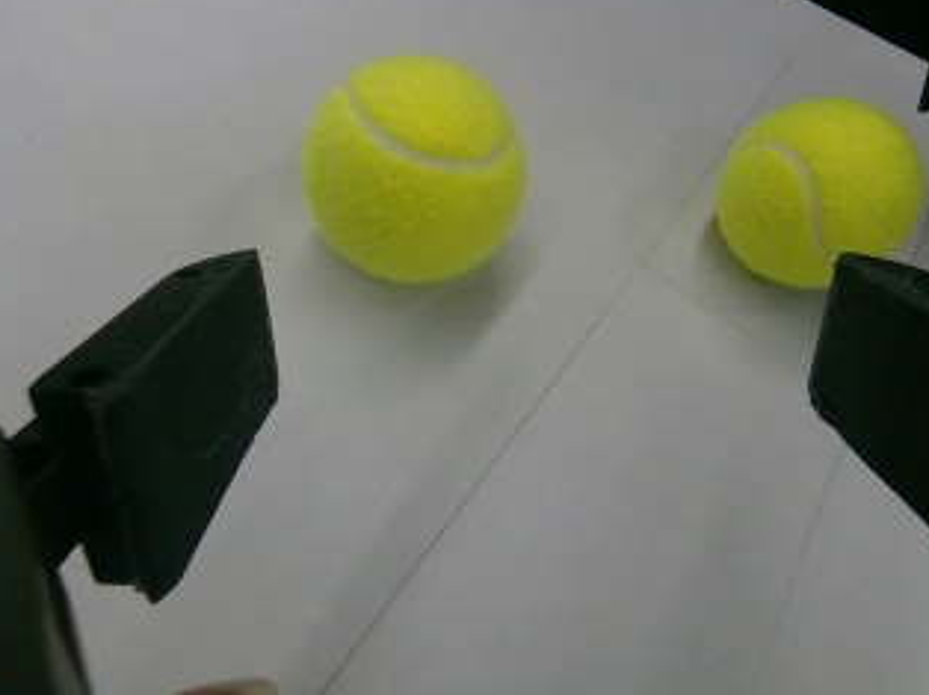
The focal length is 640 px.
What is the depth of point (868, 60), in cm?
35.3
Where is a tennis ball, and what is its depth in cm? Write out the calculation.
Pixel: (412, 149)
Endpoints: (414, 57), (414, 282)
Size in the image = 282 − 57 = 225 px
True size ≈ 6.1 cm
Depth = focal length × true size / size in the image = 640 × 6.1 / 225 = 17.4 cm
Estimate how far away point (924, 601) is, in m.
0.20
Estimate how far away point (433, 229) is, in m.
0.17
